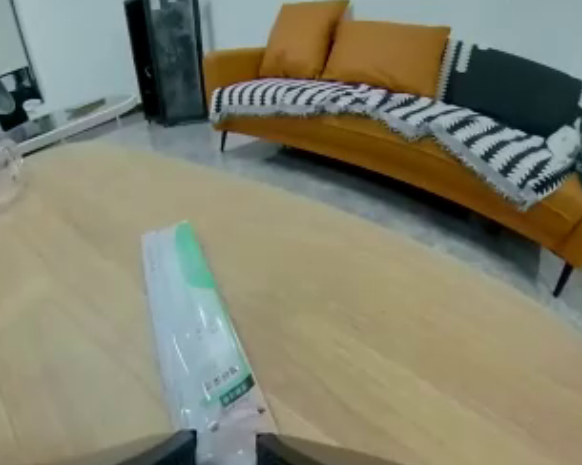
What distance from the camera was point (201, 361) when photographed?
13.0 cm

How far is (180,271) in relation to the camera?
18.3 cm

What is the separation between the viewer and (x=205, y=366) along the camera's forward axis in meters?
0.13

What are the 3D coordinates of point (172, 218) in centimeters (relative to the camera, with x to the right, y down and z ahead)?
(-10.7, -1.6, 25.4)

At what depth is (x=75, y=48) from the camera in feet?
7.15

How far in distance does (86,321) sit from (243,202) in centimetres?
17.4

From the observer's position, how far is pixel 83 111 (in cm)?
85.1

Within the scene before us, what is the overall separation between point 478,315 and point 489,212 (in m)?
0.89

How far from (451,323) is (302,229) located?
13.1 cm

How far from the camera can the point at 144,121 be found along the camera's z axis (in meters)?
2.53

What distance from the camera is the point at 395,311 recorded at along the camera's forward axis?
0.584 ft

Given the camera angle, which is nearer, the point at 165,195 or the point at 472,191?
the point at 165,195

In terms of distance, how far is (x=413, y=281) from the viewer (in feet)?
0.66

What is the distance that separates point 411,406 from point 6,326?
27.1 centimetres

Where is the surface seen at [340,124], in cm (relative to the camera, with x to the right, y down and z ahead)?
(18.5, -39.5, 108.6)

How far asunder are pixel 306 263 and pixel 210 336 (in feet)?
0.30

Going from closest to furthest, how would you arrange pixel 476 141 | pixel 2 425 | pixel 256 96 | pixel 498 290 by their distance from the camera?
pixel 2 425, pixel 498 290, pixel 476 141, pixel 256 96

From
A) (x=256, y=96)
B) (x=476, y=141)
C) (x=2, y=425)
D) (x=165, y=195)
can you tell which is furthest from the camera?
(x=256, y=96)

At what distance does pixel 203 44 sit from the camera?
84.38 inches

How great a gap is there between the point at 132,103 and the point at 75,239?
860 millimetres

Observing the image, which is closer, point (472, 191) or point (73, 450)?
point (73, 450)

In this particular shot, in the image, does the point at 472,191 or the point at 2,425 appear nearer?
the point at 2,425

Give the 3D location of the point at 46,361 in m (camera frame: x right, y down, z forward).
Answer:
(-0.148, 0.073, 0.125)
